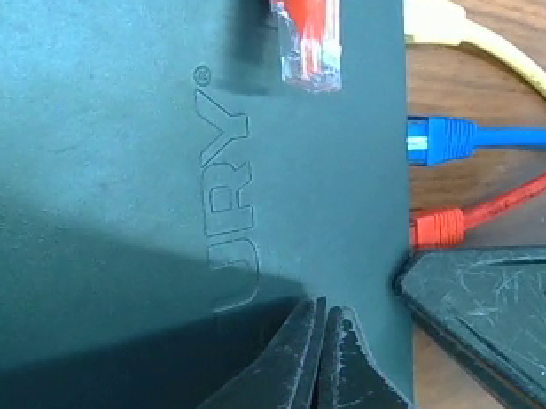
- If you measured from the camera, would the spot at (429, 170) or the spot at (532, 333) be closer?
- the spot at (532, 333)
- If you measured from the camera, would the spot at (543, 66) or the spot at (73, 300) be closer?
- the spot at (73, 300)
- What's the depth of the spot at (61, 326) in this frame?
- 0.119 metres
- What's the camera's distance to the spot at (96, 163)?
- 0.119 metres
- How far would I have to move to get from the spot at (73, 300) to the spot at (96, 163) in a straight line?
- 0.023 metres
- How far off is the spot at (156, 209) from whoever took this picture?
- 0.126 metres
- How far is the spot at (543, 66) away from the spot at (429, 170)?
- 0.066 metres
